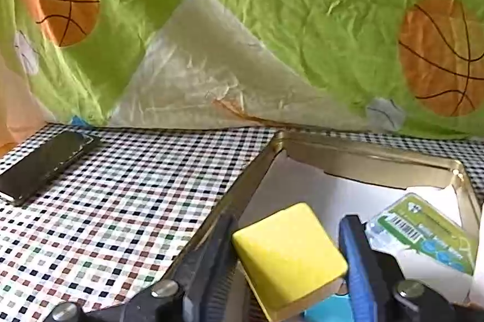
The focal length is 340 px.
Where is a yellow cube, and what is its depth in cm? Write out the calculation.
Pixel: (292, 264)
Edges: (248, 281), (331, 240)
Size in the image = √((331 − 248)² + (281 − 240)²) = 93 px
Real size ≈ 2.9 cm
Distance from the camera = focal length × real size / size in the image = 340 × 2.9 / 93 = 10.6 cm
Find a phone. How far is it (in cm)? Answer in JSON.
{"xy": [23, 179], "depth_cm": 29.5}
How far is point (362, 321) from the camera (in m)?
0.078
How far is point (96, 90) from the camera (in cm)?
38.7
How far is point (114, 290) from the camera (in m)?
0.202
